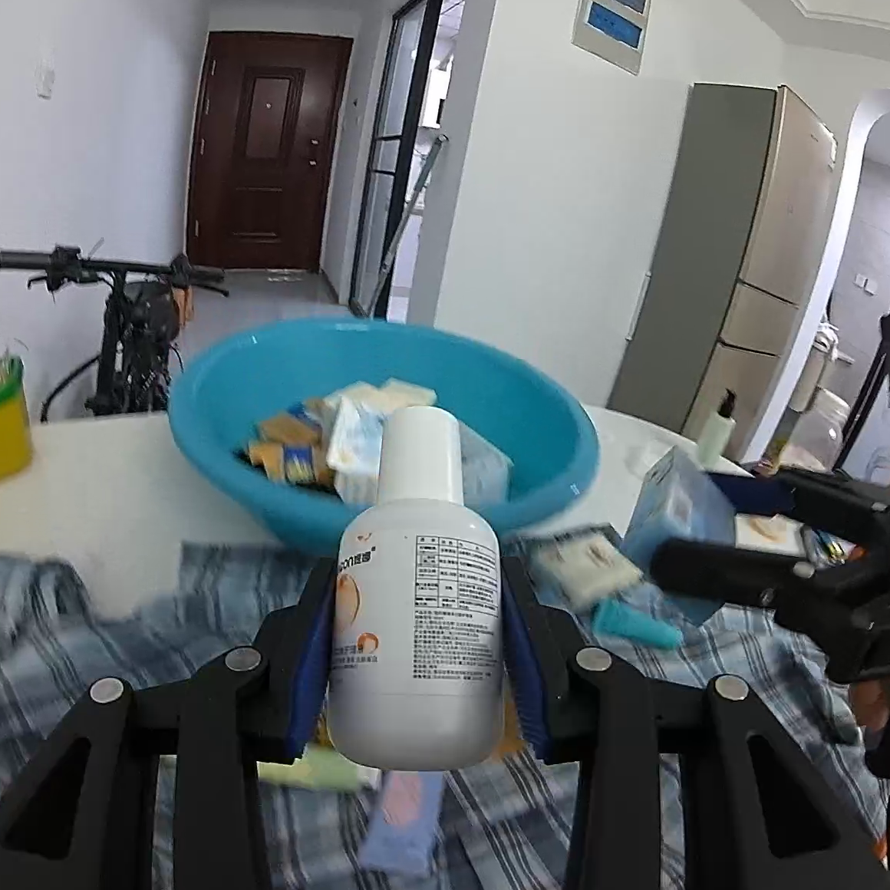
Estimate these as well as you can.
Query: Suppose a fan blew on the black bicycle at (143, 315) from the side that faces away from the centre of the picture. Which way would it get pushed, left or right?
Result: right
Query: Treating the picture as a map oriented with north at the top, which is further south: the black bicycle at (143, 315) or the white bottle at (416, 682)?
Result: the white bottle
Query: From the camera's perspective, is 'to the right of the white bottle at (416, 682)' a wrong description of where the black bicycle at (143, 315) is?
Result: yes
